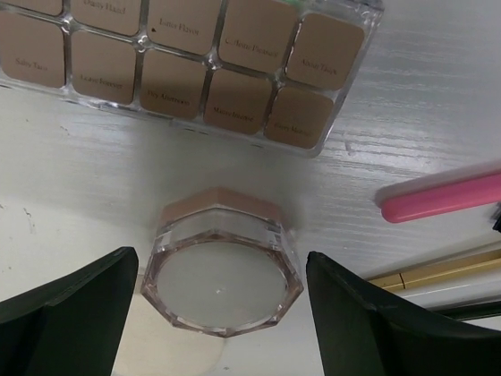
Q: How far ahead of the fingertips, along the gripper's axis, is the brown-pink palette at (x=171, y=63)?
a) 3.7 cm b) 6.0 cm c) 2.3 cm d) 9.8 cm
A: c
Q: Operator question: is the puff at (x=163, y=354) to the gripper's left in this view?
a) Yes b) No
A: a
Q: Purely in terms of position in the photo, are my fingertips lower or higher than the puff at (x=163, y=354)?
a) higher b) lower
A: a
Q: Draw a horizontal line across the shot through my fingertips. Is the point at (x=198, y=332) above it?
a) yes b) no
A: b
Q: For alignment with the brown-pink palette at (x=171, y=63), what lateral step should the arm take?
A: 1.3 cm left.
